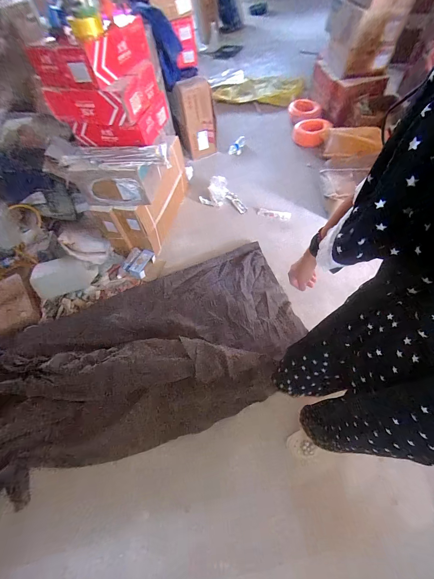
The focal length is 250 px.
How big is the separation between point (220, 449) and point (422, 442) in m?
0.923

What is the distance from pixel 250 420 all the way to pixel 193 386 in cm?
30.3

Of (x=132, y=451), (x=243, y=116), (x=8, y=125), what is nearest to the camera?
(x=132, y=451)

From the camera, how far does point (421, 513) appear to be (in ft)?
3.018

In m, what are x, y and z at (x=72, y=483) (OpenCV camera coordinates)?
(-0.624, 0.837, 1.094)

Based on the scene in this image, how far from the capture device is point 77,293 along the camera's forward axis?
1524 mm

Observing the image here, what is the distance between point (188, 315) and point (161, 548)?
96.6 cm

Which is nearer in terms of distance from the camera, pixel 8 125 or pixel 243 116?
pixel 8 125

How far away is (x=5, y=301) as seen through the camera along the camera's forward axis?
4.596ft

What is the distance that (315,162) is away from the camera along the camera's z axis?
2.014 meters

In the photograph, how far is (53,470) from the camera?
1.110 meters

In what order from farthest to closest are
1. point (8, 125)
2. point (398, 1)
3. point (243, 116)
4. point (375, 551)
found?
1. point (243, 116)
2. point (8, 125)
3. point (398, 1)
4. point (375, 551)

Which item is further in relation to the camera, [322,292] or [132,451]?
[322,292]

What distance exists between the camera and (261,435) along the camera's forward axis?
1.146m

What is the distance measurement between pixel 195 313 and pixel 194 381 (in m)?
0.384

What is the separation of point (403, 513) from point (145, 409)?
3.578ft

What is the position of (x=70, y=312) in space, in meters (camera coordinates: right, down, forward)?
(-0.866, 0.137, 1.500)

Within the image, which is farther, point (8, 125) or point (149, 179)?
point (8, 125)

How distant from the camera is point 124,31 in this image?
1.010m

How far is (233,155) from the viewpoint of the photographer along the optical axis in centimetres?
218.6

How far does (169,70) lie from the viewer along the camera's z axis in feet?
5.555

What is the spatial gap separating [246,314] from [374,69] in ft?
6.637

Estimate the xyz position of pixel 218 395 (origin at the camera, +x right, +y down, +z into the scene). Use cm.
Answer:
(0.7, 50.3, 120.4)
